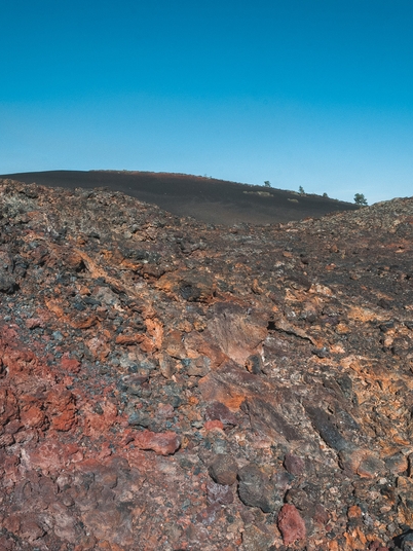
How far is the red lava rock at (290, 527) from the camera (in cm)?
424.2
